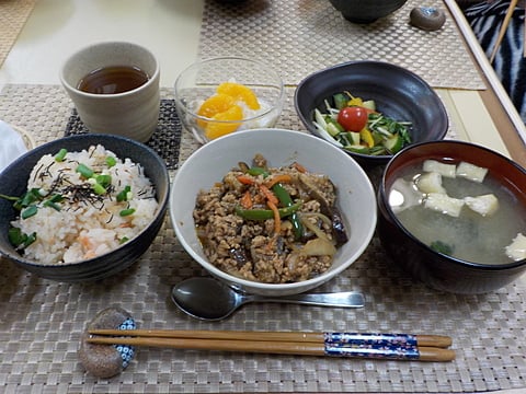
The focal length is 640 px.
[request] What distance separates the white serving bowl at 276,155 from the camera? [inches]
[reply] roughly 19.9 in
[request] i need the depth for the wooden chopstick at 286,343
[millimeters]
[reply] roughly 419 mm
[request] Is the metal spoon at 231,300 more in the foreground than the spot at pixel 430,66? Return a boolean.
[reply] true
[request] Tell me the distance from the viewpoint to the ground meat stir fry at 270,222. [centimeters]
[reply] roughly 45.1 cm
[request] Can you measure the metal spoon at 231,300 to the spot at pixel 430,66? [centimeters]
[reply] roughly 37.0 cm
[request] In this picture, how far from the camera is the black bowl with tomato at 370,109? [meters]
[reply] roughly 0.583 m
